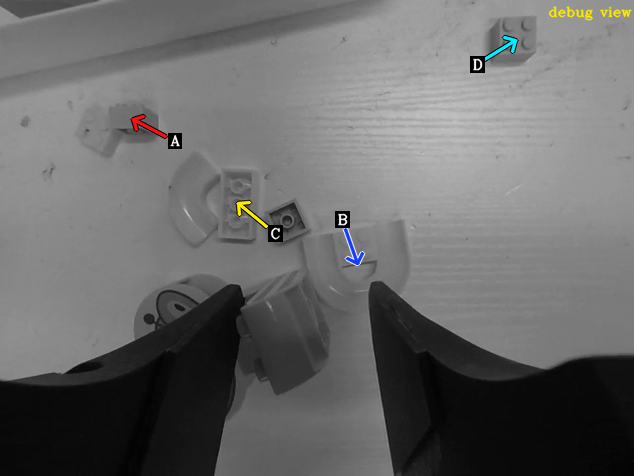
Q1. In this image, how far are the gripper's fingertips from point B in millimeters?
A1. around 40 mm

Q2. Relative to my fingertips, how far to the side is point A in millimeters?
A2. 78 mm left

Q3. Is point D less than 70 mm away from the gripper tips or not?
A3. nope

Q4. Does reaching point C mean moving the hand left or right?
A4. left

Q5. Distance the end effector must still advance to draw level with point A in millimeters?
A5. around 73 mm

